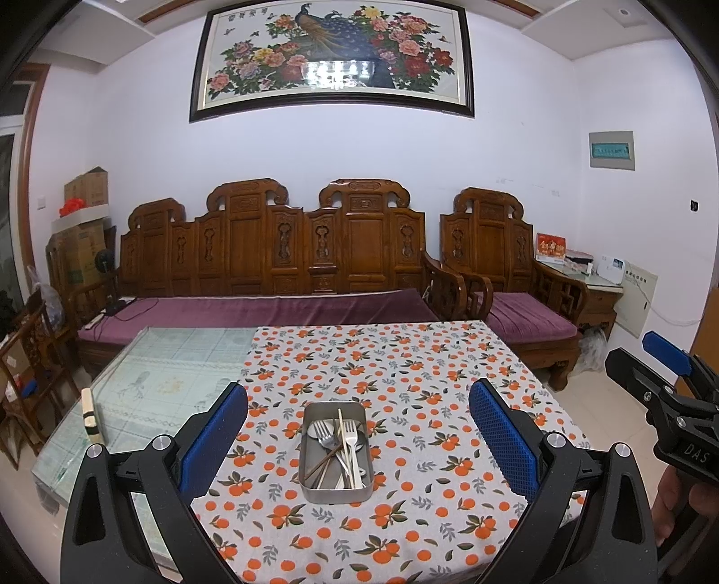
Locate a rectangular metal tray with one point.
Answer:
[310, 492]

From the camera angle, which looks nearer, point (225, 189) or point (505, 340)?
point (505, 340)

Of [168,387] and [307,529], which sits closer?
[307,529]

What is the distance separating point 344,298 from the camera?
1.465 meters

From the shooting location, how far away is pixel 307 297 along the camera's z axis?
149.2 cm

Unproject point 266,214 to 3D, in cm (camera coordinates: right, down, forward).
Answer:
(-53.8, -52.7, 148.0)

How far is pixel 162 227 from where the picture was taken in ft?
4.688

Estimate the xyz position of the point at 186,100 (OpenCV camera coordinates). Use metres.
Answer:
(-1.137, -1.352, 1.163)

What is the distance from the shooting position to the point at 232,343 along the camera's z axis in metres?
0.837

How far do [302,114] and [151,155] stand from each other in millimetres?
1094

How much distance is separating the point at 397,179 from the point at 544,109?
4.419 ft

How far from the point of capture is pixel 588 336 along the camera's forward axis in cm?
136.5

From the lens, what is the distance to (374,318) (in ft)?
4.121

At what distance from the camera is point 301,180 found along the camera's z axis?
146.5cm

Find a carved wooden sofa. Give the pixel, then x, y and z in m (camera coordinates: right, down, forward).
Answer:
(279, 270), at (-0.458, -0.204, 1.532)

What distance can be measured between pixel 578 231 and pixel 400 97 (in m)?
1.633

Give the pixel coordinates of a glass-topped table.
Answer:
(157, 382)

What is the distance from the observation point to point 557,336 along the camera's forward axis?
1103mm

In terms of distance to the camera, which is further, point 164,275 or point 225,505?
point 164,275

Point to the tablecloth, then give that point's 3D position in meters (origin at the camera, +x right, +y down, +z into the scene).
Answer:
(405, 382), at (0.118, 0.196, 0.683)

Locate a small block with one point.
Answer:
(90, 416)

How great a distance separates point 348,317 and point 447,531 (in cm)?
100.5
